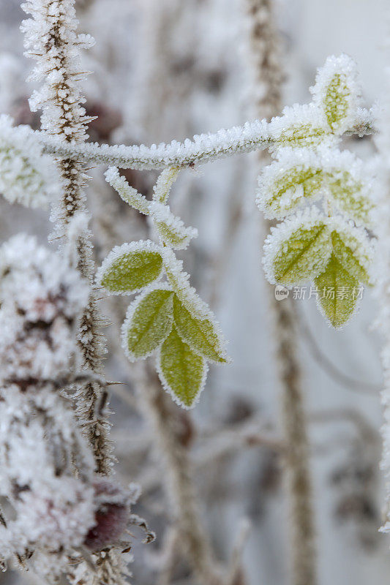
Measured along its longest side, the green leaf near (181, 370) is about 0.024 m.
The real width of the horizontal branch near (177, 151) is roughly 0.007 m.
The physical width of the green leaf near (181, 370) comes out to 0.014 m.
